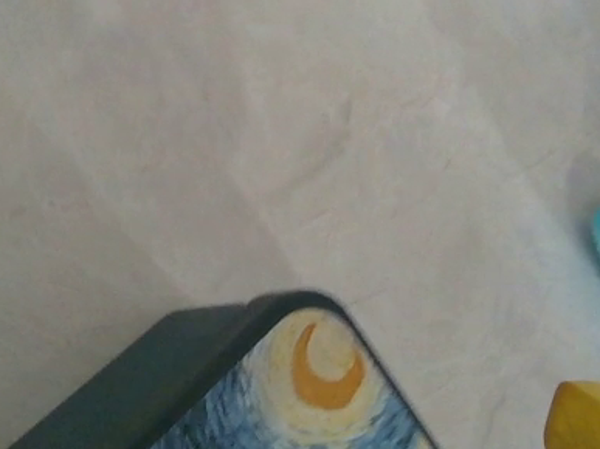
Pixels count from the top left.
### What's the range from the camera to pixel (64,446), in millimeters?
Estimated at 132 millimeters.

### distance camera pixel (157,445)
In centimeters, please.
Looks like 11.5 centimeters.

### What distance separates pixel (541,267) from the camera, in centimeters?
Estimated at 30.5 centimeters.

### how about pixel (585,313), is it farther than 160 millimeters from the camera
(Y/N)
Y

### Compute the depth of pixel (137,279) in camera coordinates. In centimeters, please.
About 19.4 centimeters from the camera.

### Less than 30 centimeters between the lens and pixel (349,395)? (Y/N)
Y

